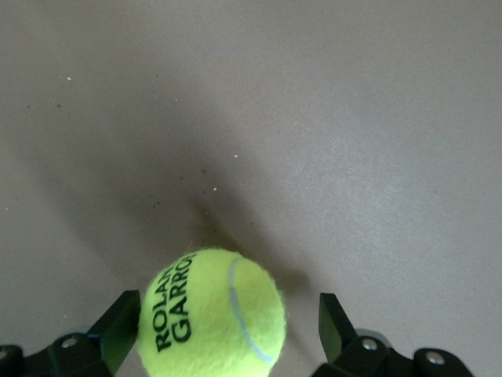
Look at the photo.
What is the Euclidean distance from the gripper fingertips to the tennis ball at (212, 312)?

That's about 5.6 centimeters.

